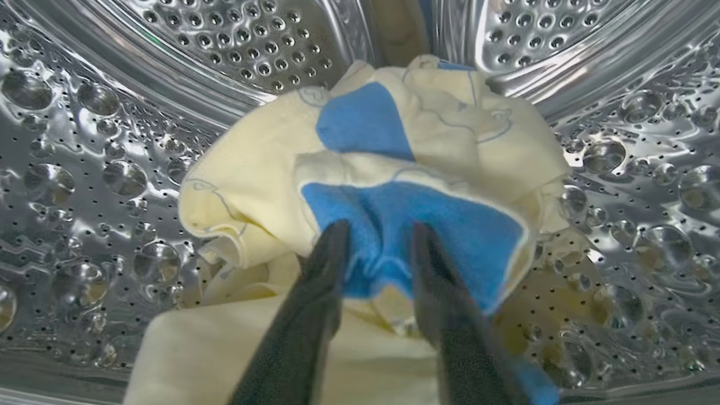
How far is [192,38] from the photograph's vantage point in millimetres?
287

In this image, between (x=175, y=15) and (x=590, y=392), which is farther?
(x=175, y=15)

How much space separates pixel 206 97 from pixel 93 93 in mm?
77

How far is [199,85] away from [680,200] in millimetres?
344

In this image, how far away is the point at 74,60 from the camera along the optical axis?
10.25 inches

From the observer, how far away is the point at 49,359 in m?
0.195

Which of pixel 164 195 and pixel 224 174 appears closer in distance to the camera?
pixel 224 174

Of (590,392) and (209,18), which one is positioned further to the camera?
(209,18)

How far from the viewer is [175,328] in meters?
0.149

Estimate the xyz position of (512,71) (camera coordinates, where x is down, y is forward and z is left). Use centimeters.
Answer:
(-10.0, 27.9, -11.6)

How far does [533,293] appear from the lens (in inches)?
9.32

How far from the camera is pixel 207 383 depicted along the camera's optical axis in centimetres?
14.0

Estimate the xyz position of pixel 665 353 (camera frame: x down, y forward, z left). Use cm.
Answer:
(7.7, 18.4, -15.3)

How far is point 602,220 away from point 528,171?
0.113 meters

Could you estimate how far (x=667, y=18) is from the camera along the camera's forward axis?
22.4 centimetres

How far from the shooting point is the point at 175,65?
29.4 centimetres

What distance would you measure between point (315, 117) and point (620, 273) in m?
0.194

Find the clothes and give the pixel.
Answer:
(387,139)
